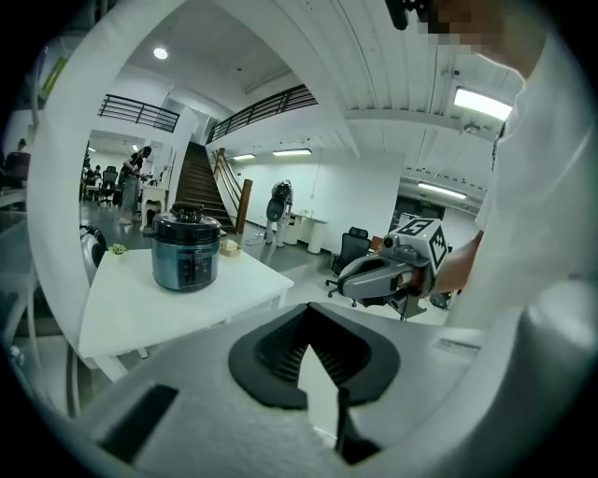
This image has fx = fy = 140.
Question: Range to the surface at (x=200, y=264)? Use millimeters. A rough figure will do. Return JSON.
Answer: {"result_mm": 386}

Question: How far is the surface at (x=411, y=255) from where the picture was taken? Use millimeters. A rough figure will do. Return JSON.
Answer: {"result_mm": 181}

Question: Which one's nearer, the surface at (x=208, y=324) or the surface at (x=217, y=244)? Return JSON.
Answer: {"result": "surface at (x=208, y=324)"}

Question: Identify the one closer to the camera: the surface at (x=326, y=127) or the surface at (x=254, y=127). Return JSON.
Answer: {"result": "surface at (x=326, y=127)"}

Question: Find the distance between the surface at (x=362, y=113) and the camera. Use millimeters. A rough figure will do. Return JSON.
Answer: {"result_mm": 1587}

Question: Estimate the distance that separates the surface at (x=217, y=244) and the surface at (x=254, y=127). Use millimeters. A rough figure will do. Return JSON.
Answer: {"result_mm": 3947}

